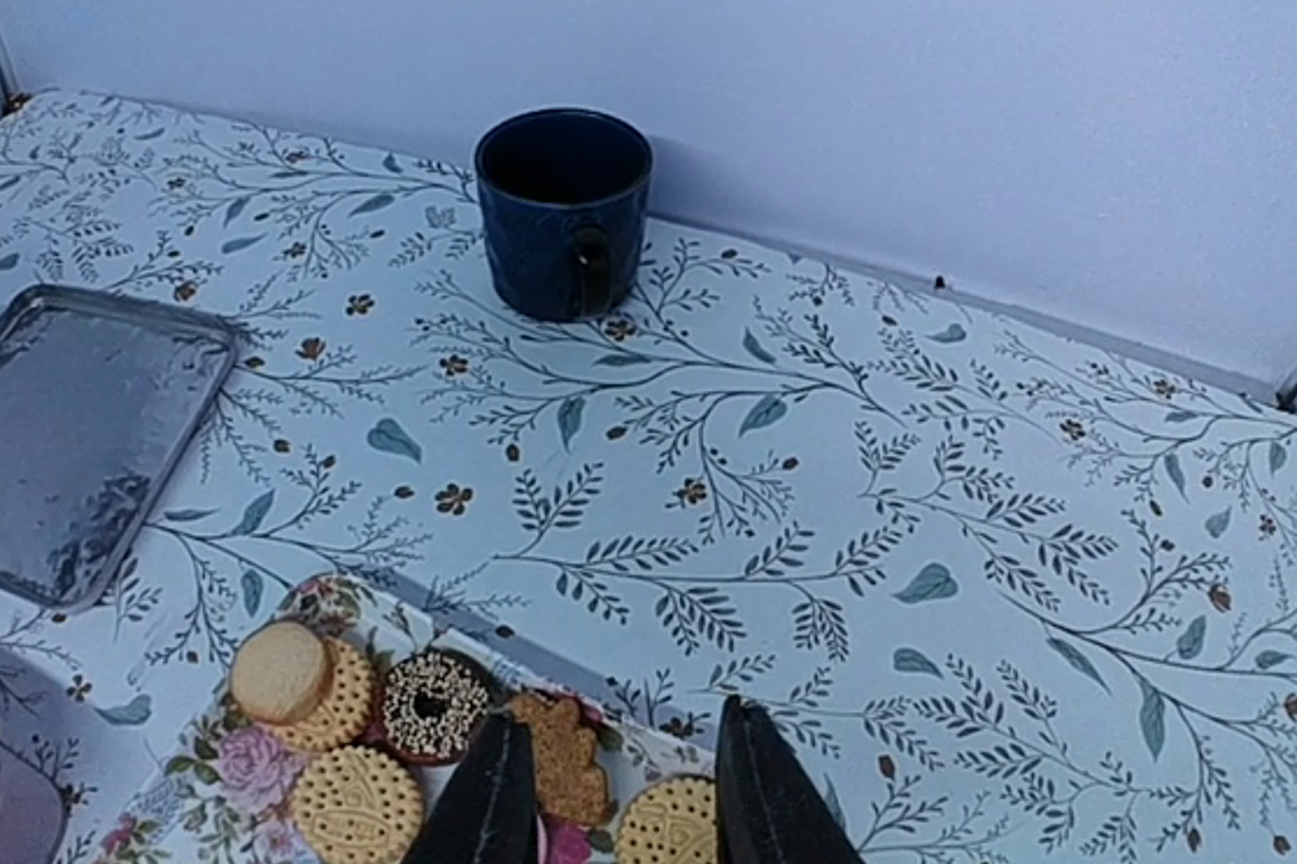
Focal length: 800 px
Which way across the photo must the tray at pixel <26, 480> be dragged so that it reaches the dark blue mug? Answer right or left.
right
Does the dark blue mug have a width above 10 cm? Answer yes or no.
No.
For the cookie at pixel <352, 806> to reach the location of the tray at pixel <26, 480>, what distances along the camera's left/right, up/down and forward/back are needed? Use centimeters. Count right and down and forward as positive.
-21.1, -9.1, +9.1
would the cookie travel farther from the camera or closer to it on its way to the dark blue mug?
farther
